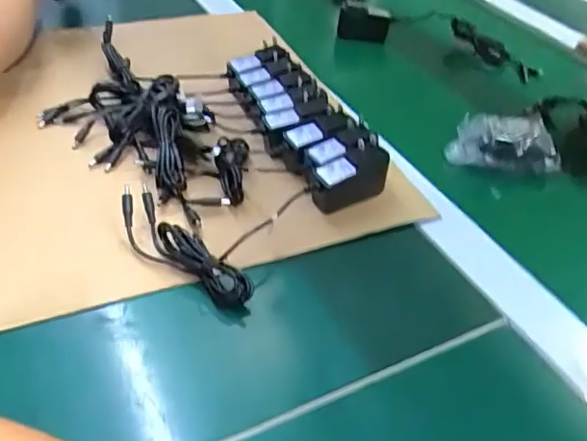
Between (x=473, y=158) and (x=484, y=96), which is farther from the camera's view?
(x=484, y=96)

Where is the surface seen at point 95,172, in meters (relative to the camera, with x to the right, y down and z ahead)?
(-0.186, -0.045, 0.547)

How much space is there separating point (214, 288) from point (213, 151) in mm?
158

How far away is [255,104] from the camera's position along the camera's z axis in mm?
583

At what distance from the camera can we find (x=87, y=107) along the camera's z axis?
605 mm

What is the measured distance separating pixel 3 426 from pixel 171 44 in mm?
576

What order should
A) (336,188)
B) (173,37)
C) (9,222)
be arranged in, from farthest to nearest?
1. (173,37)
2. (9,222)
3. (336,188)

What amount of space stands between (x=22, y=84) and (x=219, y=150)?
26.8 cm

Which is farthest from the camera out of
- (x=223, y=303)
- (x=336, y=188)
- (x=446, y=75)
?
(x=446, y=75)

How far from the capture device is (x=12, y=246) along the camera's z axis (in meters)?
0.550

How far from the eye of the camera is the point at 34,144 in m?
0.574

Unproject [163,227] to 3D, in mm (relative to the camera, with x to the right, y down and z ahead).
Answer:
(-102, 6, 455)

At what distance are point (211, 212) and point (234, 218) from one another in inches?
0.85

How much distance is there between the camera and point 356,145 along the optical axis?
0.510m

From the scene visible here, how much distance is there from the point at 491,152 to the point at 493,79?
0.309 m

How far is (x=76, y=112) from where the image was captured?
0.604 m

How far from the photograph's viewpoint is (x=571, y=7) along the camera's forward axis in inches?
43.25

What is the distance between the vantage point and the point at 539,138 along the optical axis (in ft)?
1.963

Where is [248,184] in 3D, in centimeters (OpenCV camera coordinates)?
(-4.2, -3.4, 54.4)

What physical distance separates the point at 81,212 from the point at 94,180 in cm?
3.3

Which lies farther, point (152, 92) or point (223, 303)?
point (152, 92)

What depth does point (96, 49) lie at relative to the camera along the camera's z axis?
69.5cm

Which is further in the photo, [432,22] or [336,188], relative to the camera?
[432,22]
